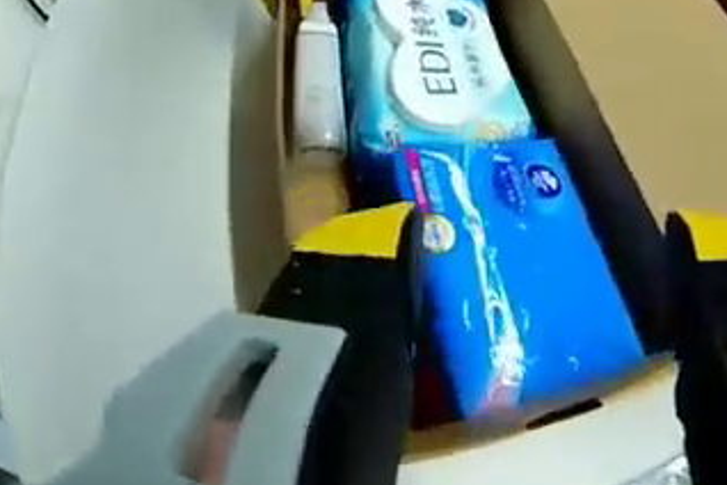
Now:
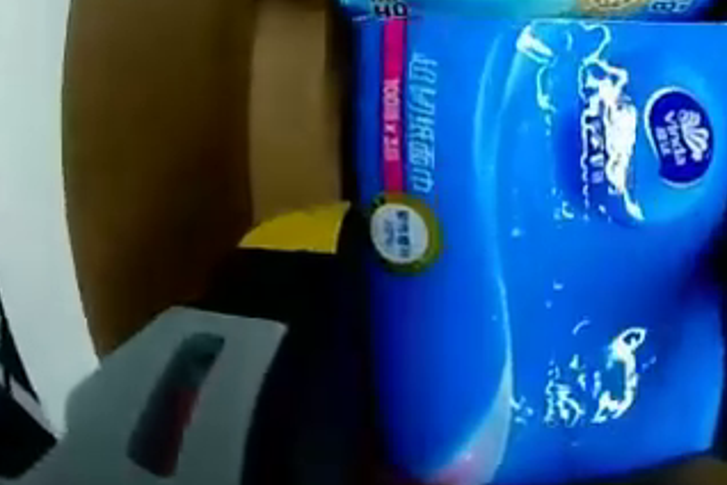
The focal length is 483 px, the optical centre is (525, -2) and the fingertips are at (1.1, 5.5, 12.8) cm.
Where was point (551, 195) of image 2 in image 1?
[498, 209]
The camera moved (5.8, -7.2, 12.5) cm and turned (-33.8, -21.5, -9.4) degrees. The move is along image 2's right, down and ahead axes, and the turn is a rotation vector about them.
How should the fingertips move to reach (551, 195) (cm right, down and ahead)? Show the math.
Same point in image 1: (498, 209)
Lens distortion: significant, but it mostly cancels in the depth
With the camera's turn undone = (498, 209) rotated by (33.8, 21.5, 9.4) degrees = (675, -80)
Parallax in y = -80 − 195 = -275 px
Pixels from centre = -80 − (-2) = -78 px
Depth = (focal length × move down − pixels from centre × move ahead) ÷ parallax = (483 × (-7.2) − (-78) × 12.5) ÷ (-275) = (-3477.6 − (-975)) ÷ (-275) = -2502.6 ÷ (-275) = 9.1 cm
Right of the camera ≈ 0.5 cm
Down from the camera ≈ 4.0 cm
Offset = (right, down, depth) − fingertips = (0.5, 4.0, 9.1) − (1.1, 5.5, 12.8) = (-0.6, -1.5, -3.7) cm
Is that point where the fingertips would close? maybe
